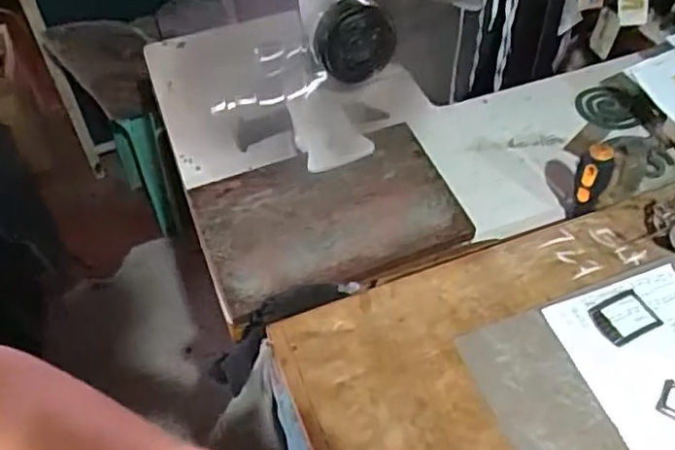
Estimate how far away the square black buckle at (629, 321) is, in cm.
65.1
